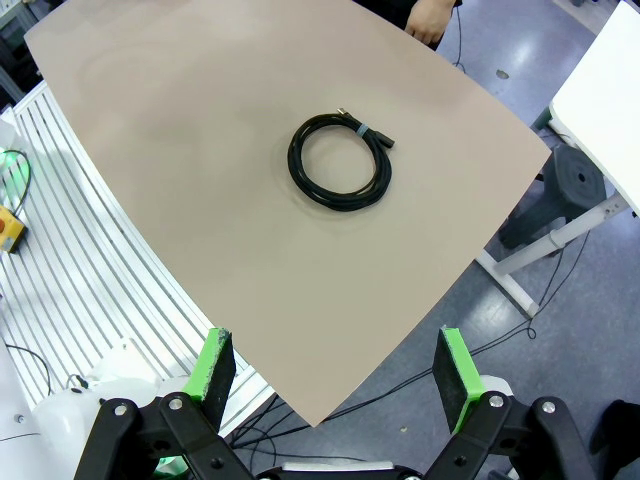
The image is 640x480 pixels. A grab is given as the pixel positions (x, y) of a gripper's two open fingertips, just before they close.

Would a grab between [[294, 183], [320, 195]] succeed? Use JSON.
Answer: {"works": false, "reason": "too_narrow"}

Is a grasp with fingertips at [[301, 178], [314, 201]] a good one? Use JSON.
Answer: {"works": false, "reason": "too_narrow"}

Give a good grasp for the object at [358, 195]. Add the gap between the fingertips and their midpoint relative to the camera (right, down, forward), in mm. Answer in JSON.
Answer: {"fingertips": [[366, 167], [398, 172]], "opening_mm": 48, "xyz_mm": [87, -111, 507]}

